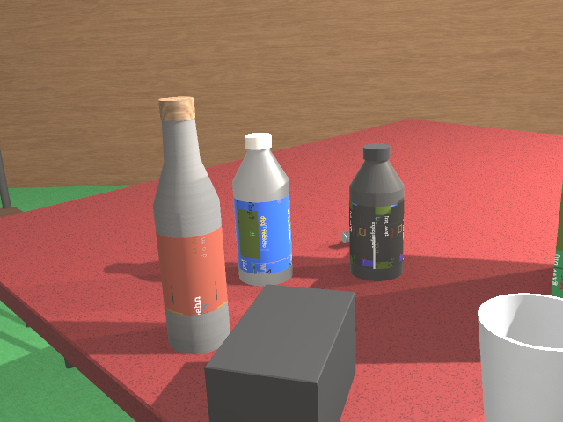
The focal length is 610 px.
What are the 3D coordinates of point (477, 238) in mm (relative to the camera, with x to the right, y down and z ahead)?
(258, 36, 809)

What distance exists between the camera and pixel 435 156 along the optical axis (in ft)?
4.136

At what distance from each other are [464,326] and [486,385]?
0.654 feet

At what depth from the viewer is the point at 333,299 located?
19.26 inches

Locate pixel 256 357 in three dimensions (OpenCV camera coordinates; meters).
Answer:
(-0.017, 0.099, 0.411)

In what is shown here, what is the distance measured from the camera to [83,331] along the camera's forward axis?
2.009 ft

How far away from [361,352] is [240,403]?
0.181 meters

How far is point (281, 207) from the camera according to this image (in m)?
0.679

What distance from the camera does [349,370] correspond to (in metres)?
0.493

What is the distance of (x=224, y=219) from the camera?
93.3 cm

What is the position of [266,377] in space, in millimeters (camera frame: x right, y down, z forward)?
(-9, 107, 391)

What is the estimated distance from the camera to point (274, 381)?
39.0 centimetres

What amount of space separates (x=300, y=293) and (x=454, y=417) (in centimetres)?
15.0

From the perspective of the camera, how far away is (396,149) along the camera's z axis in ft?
4.396

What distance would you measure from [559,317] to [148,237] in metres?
0.593

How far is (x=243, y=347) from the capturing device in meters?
0.424
